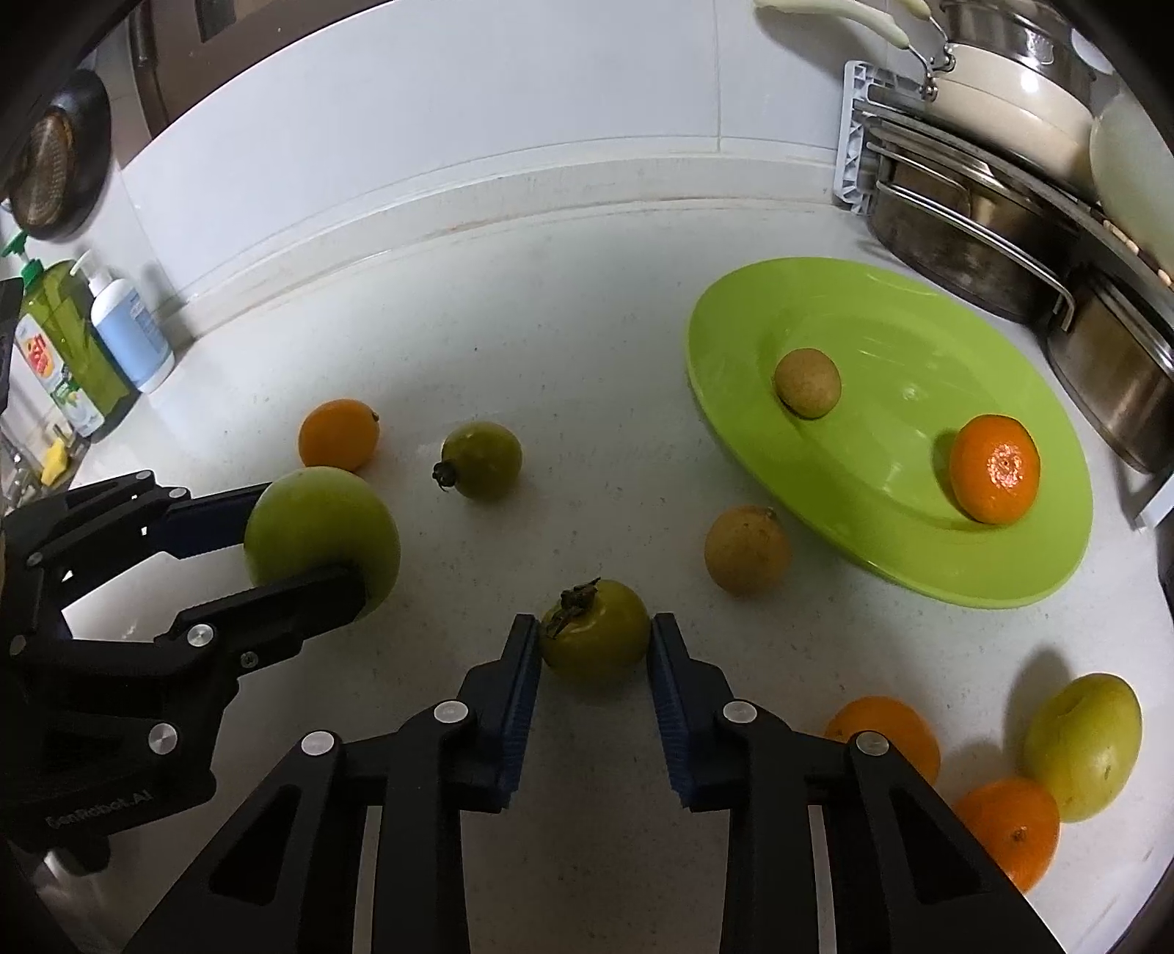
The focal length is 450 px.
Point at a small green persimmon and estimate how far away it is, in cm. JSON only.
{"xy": [596, 637], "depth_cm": 10.4}
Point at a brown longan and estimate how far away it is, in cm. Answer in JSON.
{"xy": [808, 381], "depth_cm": 15.1}
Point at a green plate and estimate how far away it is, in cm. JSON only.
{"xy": [910, 345], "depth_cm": 19.4}
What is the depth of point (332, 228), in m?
0.31
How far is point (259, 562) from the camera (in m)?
0.10
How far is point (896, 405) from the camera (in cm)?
17.0
